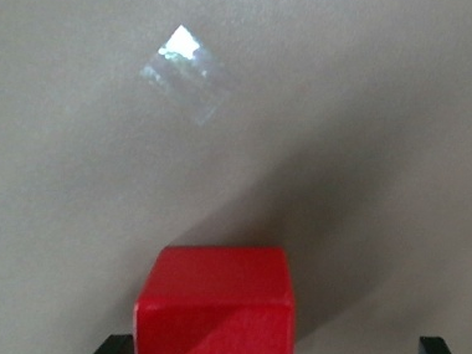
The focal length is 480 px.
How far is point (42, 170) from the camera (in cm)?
18.2
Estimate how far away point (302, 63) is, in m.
0.187
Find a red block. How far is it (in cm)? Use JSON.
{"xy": [214, 306], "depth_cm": 14.6}
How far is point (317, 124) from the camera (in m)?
0.192
